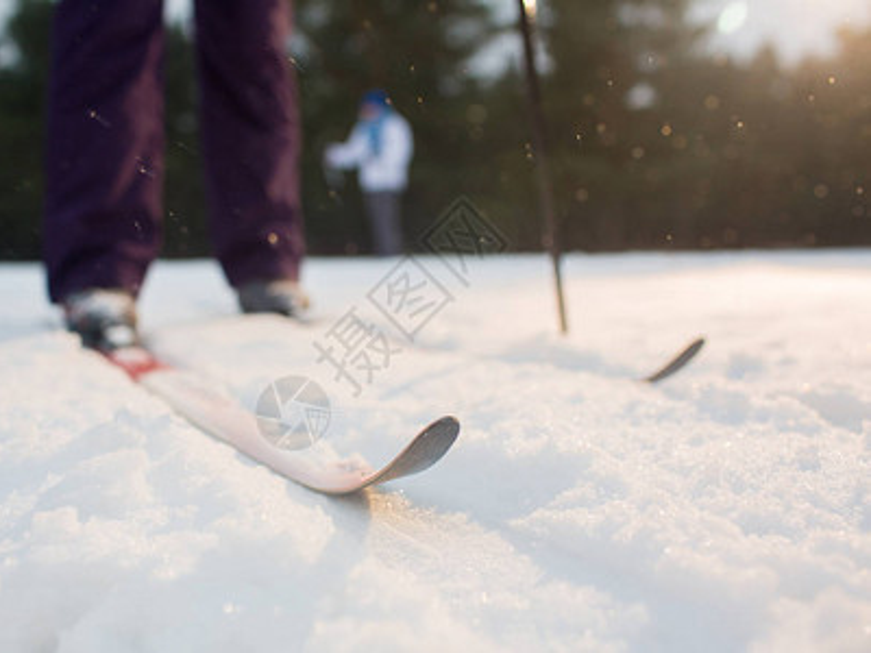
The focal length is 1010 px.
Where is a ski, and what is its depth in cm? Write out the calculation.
Location: (260, 447)
Edges: (103, 355), (425, 469)
Size in pixels = √((425 - 103)² + (469 - 355)²) = 342 px
Real size ≈ 54.8 cm
Distance = focal length · real size / size in pixels = 1010 · 54.8 / 342 = 161.8 cm
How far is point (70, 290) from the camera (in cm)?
230.5
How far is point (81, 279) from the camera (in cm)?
229.9
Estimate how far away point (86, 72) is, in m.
2.309
